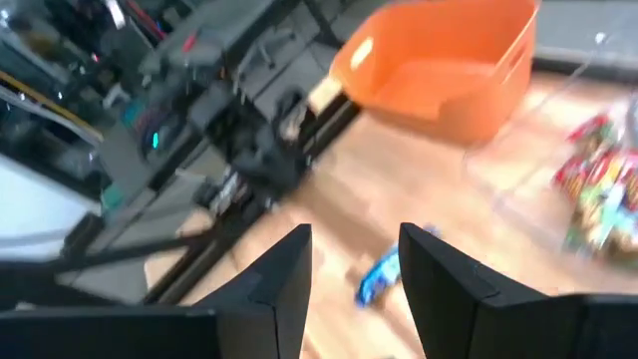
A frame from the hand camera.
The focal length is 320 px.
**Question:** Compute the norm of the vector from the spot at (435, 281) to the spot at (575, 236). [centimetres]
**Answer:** I'd say 31.5 cm.

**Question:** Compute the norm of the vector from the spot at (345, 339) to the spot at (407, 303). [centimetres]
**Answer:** I'd say 9.1 cm.

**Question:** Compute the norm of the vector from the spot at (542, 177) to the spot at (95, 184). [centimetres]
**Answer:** I'd say 385.2 cm.

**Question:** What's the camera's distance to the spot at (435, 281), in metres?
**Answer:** Somewhere near 0.075 m.

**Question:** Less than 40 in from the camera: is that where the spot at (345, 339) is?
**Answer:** Yes.

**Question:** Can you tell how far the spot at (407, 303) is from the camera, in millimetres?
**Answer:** It's about 391 mm away.

